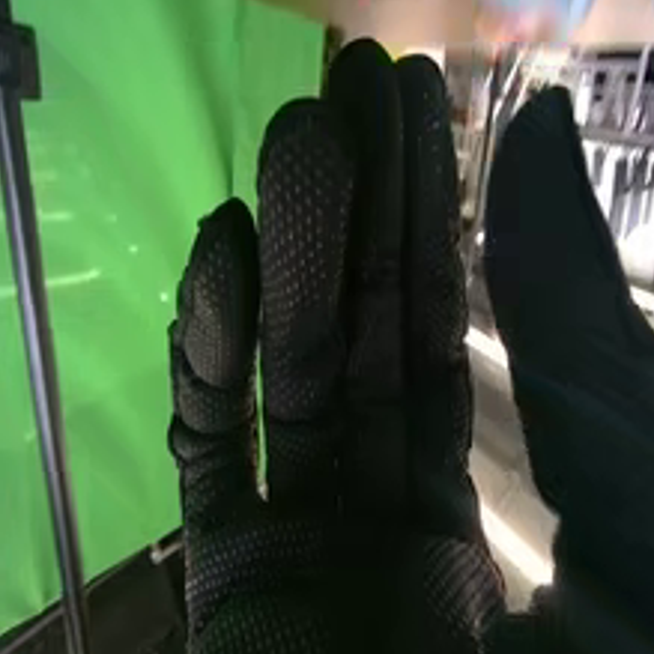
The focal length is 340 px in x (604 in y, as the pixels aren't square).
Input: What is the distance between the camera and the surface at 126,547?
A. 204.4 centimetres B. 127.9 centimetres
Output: B. 127.9 centimetres
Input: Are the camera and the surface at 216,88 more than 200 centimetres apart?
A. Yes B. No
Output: B. No
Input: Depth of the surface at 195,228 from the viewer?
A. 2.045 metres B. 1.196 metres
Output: B. 1.196 metres
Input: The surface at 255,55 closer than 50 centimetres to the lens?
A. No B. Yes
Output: A. No
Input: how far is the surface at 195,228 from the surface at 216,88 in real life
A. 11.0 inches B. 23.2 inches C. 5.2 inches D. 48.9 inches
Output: A. 11.0 inches
